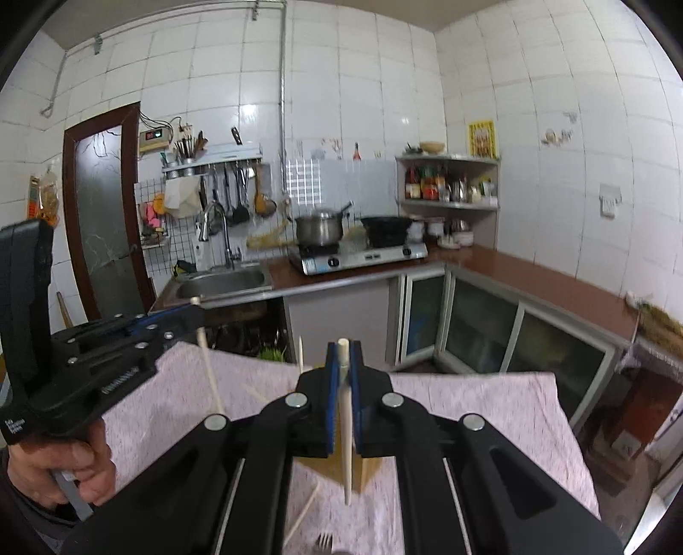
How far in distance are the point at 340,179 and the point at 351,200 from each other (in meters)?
0.163

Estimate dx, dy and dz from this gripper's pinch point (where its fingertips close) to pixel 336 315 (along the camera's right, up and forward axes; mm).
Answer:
(-29, -142, 1192)

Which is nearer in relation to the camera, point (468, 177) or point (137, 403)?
point (137, 403)

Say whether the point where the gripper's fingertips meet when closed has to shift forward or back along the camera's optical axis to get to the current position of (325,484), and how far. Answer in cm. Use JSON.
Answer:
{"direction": "forward", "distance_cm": 19.6}

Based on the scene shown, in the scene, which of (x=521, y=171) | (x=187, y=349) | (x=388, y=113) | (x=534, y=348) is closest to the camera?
(x=187, y=349)

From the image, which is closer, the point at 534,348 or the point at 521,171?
the point at 534,348

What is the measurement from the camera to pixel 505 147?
1.387m

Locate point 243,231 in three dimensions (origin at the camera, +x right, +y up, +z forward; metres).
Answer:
(-0.585, 0.289, 1.467)

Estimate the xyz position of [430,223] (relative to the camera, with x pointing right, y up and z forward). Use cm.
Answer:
(67.1, 43.1, 188.6)

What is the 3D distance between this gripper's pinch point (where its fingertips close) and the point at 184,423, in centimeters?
50.9

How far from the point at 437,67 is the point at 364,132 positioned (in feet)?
3.571

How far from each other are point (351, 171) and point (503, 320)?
1313 mm

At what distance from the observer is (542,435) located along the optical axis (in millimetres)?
331

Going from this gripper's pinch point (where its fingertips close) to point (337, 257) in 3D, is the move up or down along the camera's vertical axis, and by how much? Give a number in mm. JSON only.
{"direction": "up", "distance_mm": 146}

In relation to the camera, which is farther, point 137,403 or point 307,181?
point 307,181

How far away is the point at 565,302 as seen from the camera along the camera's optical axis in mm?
834

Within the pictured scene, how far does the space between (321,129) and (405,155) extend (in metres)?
0.614

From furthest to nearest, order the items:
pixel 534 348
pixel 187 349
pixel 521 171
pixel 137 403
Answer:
1. pixel 521 171
2. pixel 534 348
3. pixel 187 349
4. pixel 137 403

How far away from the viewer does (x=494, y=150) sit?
4.860 feet

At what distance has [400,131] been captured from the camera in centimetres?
171.3

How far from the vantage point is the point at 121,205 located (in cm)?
115.3

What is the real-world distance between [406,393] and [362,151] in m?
1.604

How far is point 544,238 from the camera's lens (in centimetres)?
127.9

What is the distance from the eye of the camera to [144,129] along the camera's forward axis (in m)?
1.055

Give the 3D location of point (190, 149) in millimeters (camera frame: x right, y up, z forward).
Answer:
(-857, 737, 1167)

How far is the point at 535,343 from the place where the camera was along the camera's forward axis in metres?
0.938

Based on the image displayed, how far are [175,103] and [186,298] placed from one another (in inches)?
47.18
